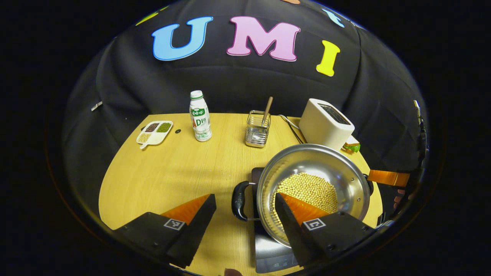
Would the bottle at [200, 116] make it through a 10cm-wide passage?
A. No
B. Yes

B

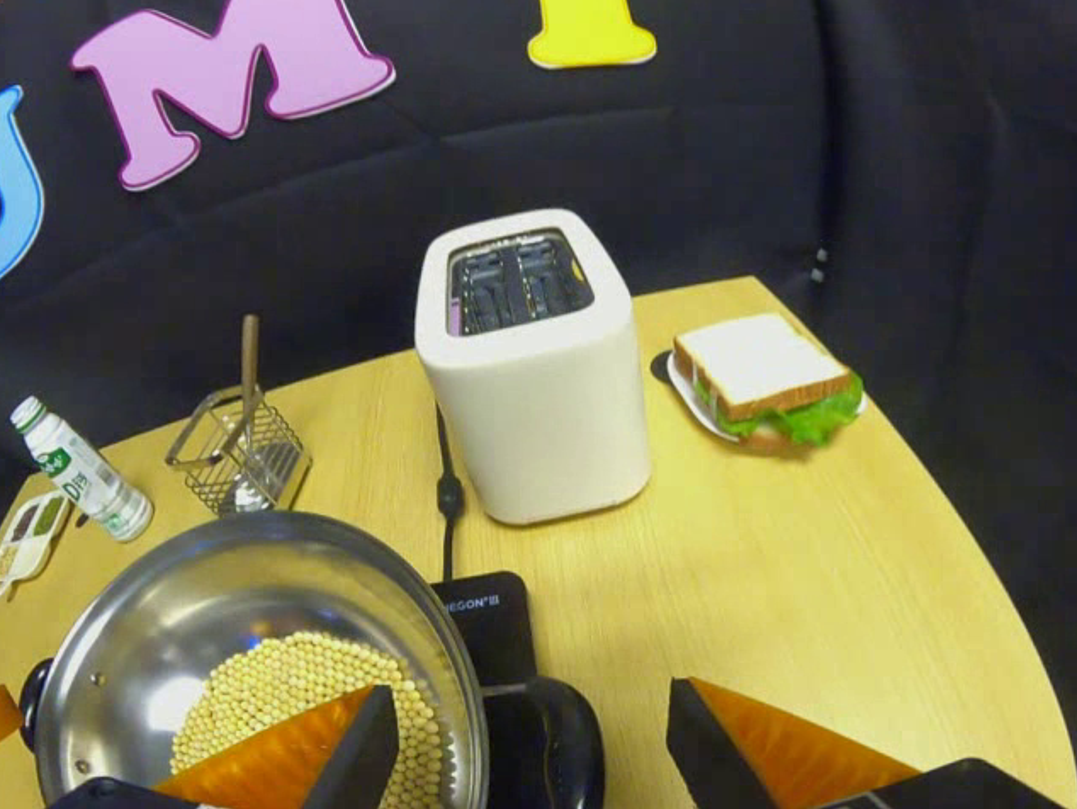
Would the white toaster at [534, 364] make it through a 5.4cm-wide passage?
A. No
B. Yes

A

